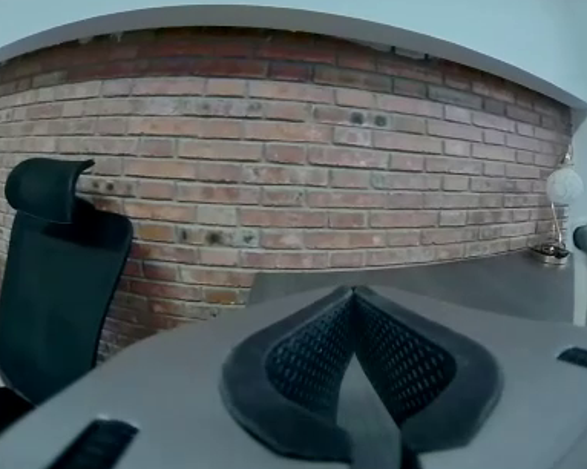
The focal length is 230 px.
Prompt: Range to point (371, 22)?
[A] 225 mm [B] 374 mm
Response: B

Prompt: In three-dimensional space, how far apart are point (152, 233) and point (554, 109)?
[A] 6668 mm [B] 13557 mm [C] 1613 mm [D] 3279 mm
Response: C

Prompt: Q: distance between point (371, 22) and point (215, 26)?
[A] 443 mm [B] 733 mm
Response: A

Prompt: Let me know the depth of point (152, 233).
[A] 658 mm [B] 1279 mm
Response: A

